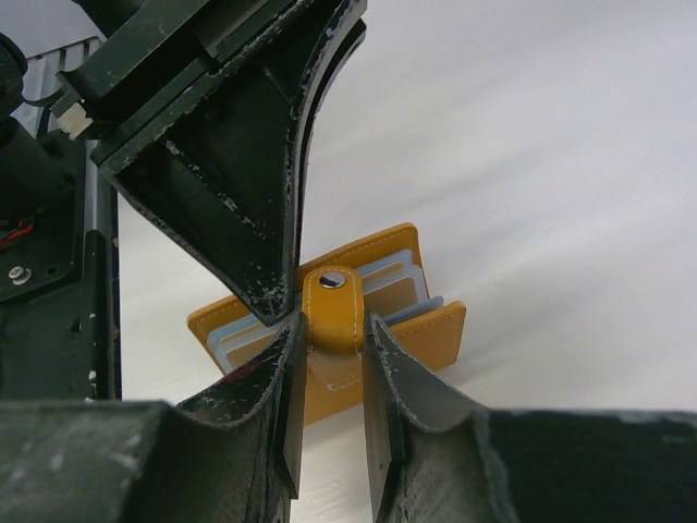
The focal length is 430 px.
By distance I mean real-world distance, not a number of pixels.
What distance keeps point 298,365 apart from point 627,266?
20.9 cm

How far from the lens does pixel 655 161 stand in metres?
0.274

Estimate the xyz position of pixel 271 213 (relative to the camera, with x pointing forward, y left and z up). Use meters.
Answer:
(0.150, 0.027, 0.018)

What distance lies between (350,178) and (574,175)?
0.151 meters

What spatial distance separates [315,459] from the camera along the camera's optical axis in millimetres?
204

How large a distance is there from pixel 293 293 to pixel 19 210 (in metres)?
0.283

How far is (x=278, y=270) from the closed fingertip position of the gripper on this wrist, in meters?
0.030

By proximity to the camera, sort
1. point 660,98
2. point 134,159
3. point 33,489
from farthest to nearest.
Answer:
point 660,98 > point 134,159 > point 33,489

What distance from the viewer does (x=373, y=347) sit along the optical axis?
0.116 metres

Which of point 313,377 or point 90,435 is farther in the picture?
point 313,377

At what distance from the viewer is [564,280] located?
0.773ft

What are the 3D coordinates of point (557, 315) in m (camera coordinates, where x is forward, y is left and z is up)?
(0.225, -0.110, -0.027)

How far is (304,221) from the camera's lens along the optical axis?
0.964ft

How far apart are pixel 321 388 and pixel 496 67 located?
1.044 ft

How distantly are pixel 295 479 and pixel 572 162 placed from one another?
271 millimetres

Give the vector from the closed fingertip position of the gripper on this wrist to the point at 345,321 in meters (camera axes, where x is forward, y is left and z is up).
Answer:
(-0.007, -0.003, 0.001)

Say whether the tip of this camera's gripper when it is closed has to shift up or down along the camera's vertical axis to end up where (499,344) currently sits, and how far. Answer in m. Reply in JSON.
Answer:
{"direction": "down", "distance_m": 0.021}

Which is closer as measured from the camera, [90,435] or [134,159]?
[90,435]

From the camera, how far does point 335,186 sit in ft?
1.014

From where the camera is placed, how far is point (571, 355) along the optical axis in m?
0.211

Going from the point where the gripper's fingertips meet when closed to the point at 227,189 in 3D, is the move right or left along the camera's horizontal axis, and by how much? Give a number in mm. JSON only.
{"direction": "left", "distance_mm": 38}

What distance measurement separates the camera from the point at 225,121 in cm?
13.7

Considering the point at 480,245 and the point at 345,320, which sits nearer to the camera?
the point at 345,320

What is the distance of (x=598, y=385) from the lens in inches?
7.92

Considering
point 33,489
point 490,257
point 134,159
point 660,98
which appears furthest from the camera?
point 660,98

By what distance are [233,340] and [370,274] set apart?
6.2 centimetres

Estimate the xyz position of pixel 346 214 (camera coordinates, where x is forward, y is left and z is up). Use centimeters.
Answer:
(29.2, 0.1, 3.5)
